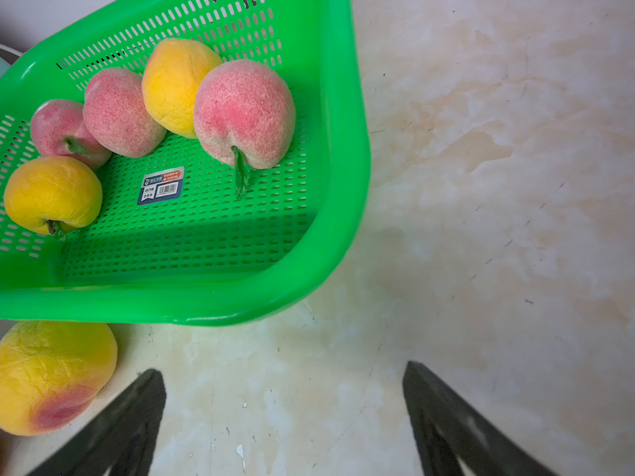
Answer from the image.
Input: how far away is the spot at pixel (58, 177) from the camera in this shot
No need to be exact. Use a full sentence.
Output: The camera sees the spot at pixel (58, 177) at a depth of 226 mm.
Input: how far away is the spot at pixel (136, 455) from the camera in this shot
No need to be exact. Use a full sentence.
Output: The camera sees the spot at pixel (136, 455) at a depth of 75 mm.
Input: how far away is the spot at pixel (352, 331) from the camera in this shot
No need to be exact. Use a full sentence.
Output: The camera sees the spot at pixel (352, 331) at a depth of 182 mm.
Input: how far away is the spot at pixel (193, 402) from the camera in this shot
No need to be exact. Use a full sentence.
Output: The camera sees the spot at pixel (193, 402) at a depth of 189 mm.
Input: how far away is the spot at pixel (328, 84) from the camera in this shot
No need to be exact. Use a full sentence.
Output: The camera sees the spot at pixel (328, 84) at a depth of 138 mm.
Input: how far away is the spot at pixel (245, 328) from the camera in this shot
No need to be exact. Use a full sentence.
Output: The camera sees the spot at pixel (245, 328) at a depth of 199 mm.
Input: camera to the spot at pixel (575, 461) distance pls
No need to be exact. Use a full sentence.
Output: The distance from the camera to the spot at pixel (575, 461) is 145 mm.
